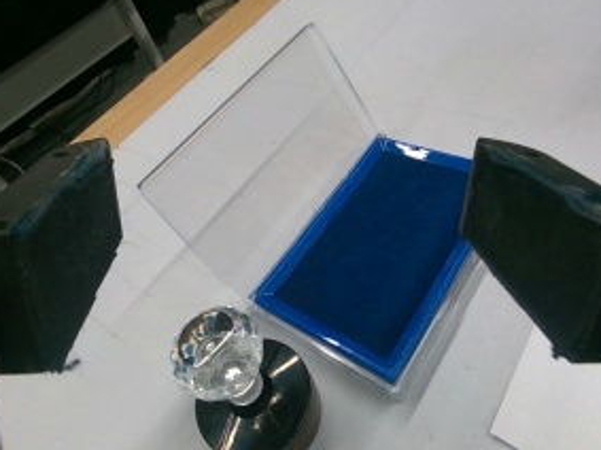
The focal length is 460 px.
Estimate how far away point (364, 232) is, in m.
0.248
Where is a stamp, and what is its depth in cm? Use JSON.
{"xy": [234, 368], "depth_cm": 16.0}
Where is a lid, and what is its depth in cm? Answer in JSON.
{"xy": [264, 168], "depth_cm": 26.0}
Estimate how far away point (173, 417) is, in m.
0.224
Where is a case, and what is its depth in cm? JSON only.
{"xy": [372, 260], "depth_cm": 23.5}
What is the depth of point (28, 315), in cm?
7.1
